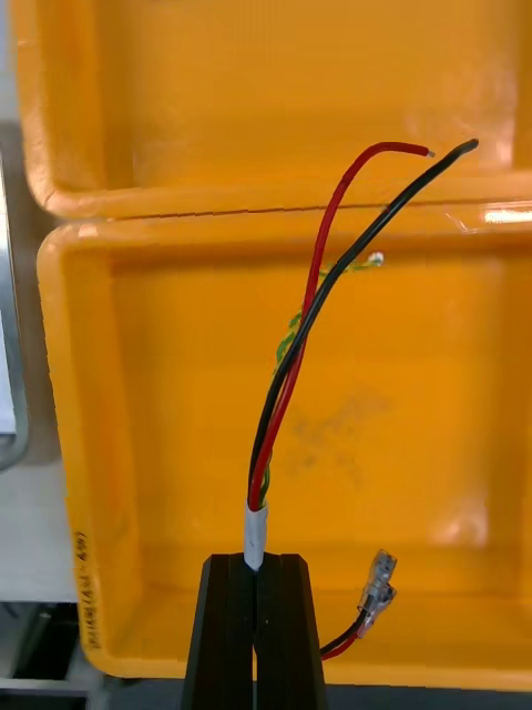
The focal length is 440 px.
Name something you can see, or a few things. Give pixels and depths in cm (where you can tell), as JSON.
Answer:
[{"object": "yellow bin", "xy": [444, 366], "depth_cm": 31.2}, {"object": "metal terminal", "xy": [378, 588]}]

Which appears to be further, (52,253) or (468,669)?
(468,669)

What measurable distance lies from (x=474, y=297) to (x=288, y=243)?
0.474 ft

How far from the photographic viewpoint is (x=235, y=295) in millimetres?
314

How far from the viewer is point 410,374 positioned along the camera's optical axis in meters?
0.315

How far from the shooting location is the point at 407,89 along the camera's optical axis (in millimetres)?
282

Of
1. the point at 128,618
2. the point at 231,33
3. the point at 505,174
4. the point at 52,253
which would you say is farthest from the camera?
the point at 128,618

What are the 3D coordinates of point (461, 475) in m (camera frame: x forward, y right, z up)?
(0.325, 0.153, -0.090)

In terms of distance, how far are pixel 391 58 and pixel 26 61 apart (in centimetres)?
22.0

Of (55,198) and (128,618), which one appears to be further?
(128,618)

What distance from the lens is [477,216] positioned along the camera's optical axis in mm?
232

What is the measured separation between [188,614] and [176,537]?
0.057 m

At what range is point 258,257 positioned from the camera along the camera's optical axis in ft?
1.008

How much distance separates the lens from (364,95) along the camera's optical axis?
285mm

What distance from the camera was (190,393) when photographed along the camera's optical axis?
1.078 ft

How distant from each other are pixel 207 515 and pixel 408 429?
0.551 feet

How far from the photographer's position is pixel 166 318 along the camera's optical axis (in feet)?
1.052

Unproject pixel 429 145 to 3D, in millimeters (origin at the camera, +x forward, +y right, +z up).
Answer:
(288, 115, 138)
